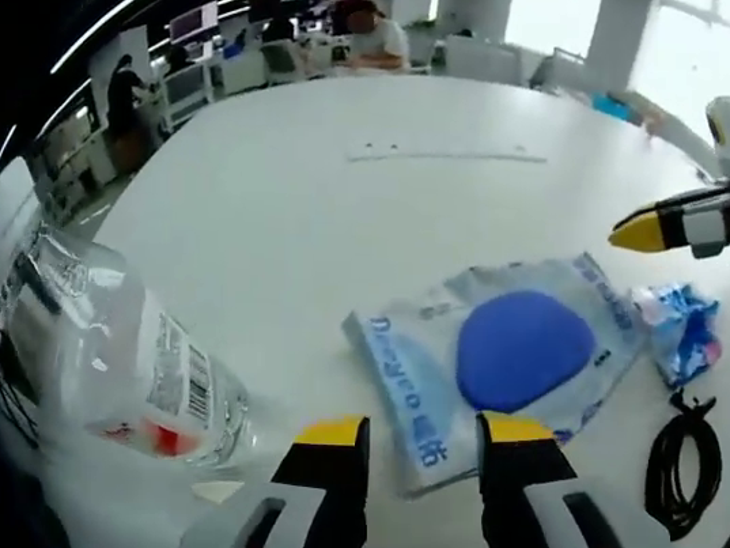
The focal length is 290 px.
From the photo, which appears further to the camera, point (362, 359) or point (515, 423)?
point (362, 359)

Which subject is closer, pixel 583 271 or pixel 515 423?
pixel 515 423

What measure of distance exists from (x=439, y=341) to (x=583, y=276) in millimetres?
139

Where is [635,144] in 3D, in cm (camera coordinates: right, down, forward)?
(79.1, -43.1, 52.0)

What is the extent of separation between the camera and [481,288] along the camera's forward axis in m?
0.19

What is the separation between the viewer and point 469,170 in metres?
0.32

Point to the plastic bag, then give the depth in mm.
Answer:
[415,384], 146 mm

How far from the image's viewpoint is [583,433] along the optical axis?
123 mm

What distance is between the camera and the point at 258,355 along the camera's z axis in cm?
18.0

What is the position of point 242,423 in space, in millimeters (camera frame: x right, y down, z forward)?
(-76, 85, 144)

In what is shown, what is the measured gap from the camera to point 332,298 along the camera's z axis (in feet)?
0.68

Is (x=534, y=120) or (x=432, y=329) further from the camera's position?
(x=534, y=120)

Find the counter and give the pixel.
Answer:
(360, 230)

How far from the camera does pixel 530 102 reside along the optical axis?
599 mm

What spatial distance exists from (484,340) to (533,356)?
1.36 inches

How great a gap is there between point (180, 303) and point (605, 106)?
1.97m

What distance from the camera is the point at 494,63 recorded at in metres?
1.09

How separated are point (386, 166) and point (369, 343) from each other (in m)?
0.24

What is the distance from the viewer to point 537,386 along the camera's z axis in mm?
140
